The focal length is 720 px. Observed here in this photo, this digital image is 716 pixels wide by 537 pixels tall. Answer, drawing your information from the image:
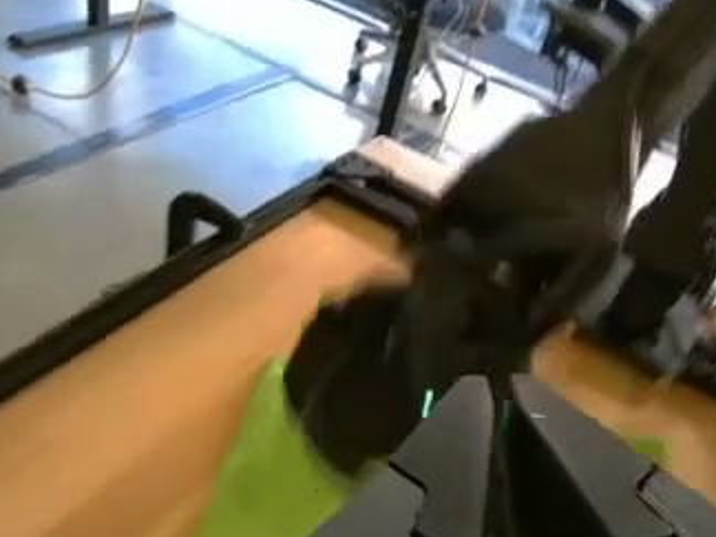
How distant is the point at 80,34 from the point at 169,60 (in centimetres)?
34.6

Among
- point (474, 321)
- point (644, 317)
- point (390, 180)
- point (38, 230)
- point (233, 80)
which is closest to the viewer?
point (474, 321)

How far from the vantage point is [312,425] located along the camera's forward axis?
30.5 cm

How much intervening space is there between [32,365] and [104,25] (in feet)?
9.527

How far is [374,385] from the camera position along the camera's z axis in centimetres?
29.1

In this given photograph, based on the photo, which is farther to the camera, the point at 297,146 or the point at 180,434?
the point at 297,146

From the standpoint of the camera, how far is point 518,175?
0.325 metres

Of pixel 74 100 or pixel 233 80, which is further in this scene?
pixel 233 80

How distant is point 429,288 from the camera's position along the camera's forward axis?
0.952 feet

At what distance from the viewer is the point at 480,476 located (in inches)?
2.80

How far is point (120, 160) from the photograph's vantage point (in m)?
2.373

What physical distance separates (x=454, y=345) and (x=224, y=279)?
40.7 cm

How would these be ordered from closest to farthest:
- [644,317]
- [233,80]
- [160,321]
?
1. [160,321]
2. [644,317]
3. [233,80]

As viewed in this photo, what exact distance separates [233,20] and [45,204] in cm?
168.6

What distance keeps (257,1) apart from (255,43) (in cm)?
51.7

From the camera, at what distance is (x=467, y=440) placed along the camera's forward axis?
0.080 meters

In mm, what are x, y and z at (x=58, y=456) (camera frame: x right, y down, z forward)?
(-197, 125, 493)

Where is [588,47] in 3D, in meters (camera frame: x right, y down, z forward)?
(0.367, -0.350, 1.111)

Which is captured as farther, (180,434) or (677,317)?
(677,317)

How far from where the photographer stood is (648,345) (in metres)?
0.685

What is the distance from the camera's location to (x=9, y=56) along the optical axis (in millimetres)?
2743

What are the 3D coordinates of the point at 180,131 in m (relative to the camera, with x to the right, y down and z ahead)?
(-0.612, -0.476, 2.592)

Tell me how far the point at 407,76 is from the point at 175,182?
81.4 centimetres
